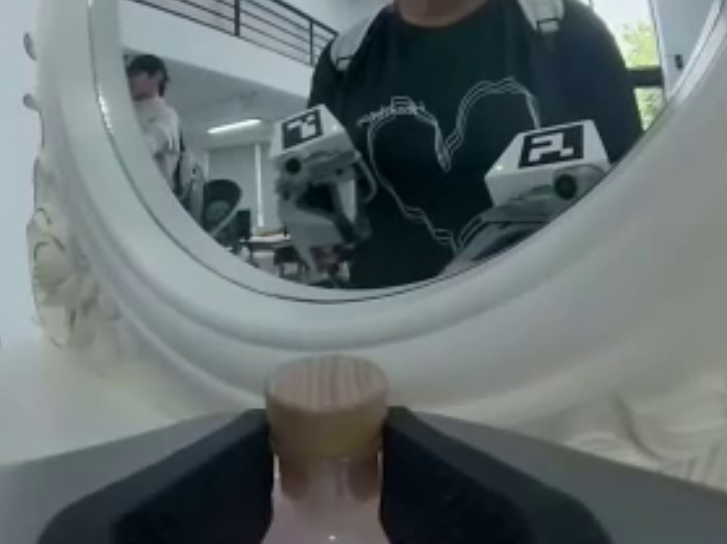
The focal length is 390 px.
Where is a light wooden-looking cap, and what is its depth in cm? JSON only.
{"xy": [327, 409], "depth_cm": 9.7}
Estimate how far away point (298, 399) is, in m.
0.101
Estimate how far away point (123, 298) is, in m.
0.228
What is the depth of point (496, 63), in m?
0.459
